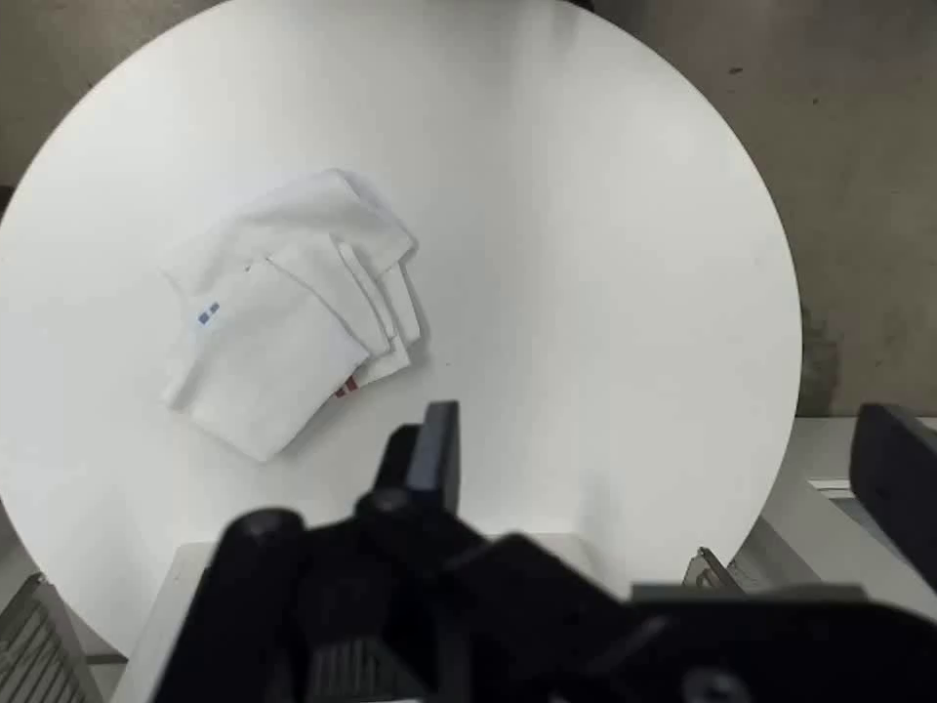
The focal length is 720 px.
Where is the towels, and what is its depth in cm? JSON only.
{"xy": [271, 362], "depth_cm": 70.6}
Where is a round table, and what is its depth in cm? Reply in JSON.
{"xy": [623, 244], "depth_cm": 76.2}
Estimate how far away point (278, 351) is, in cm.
70.4
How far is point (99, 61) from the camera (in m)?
1.216
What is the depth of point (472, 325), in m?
0.767
